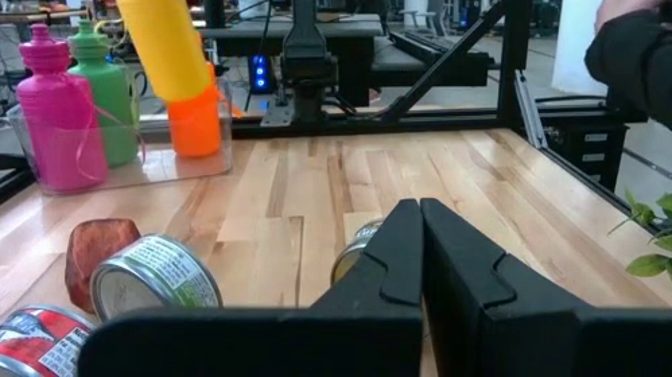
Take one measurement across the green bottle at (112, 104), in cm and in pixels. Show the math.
Real size: about 18.4 cm
Edge pixels: (79, 26), (134, 156)
Size in the image = sqrt((134 - 79)^2 + (156 - 26)^2) = 141 px
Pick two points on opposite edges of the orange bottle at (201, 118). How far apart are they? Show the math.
Real size: about 6.4 cm
Edge pixels: (169, 120), (220, 117)
Size in the image = sqrt((220 - 169)^2 + (120 - 117)^2) = 51 px
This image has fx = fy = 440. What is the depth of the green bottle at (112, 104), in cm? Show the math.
Distance = focal length * real size / size in the image = 440 * 18.4 / 141 = 57.4 cm
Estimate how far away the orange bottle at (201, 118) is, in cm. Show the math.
Distance = focal length * real size / size in the image = 440 * 6.4 / 51 = 55.2 cm
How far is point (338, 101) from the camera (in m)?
0.824
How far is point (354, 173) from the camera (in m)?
0.607
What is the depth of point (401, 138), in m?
0.745
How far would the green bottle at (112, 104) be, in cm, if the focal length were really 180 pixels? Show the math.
Distance = focal length * real size / size in the image = 180 * 18.4 / 141 = 23.5 cm
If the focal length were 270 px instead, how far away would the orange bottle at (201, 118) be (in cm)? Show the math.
Distance = focal length * real size / size in the image = 270 * 6.4 / 51 = 33.9 cm
